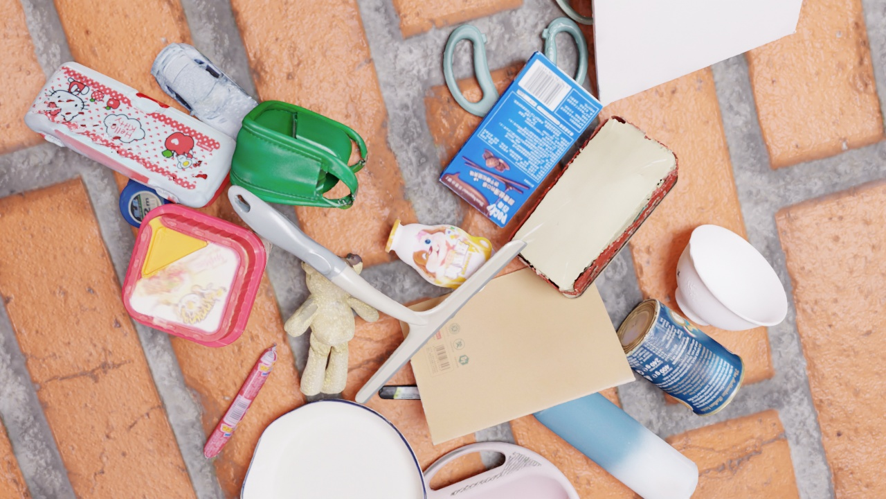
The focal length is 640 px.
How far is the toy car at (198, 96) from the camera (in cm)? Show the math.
Opposite edges: (156, 55), (241, 126)
Real size ≈ 11.1 cm
Apparent size = √((241 − 156)² + (126 − 55)²) = 111 px
Depth = focal length × real size ÷ apparent size = 640 × 11.1 ÷ 111 = 64.0 cm
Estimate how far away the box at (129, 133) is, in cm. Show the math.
Opposite edges: (41, 89), (225, 180)
Real size ≈ 20.0 cm
Apparent size = √((225 − 41)² + (180 − 89)²) = 205 px
Depth = focal length × real size ÷ apparent size = 640 × 20.0 ÷ 205 = 62.4 cm
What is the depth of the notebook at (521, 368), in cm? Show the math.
Opposite edges: (414, 378), (608, 314)
Real size ≈ 20.9 cm
Apparent size = √((608 − 414)² + (378 − 314)²) = 204 px
Depth = focal length × real size ÷ apparent size = 640 × 20.9 ÷ 204 = 65.6 cm
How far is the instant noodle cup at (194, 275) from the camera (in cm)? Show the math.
Opposite edges: (131, 255), (255, 296)
Real size ≈ 12.8 cm
Apparent size = √((255 − 131)² + (296 − 255)²) = 131 px
Depth = focal length × real size ÷ apparent size = 640 × 12.8 ÷ 131 = 62.5 cm
